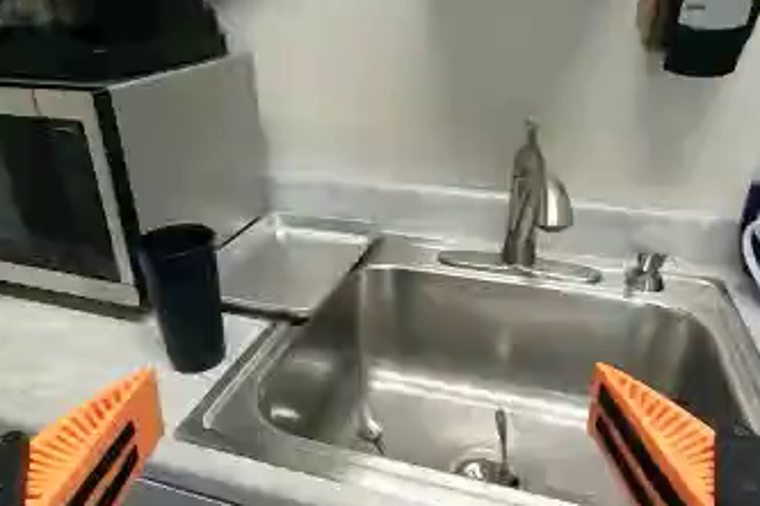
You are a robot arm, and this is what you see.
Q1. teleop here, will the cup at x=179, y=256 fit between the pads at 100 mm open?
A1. yes

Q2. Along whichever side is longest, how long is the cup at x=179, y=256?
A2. Around 178 mm long.

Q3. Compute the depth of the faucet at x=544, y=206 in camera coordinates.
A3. About 664 mm.

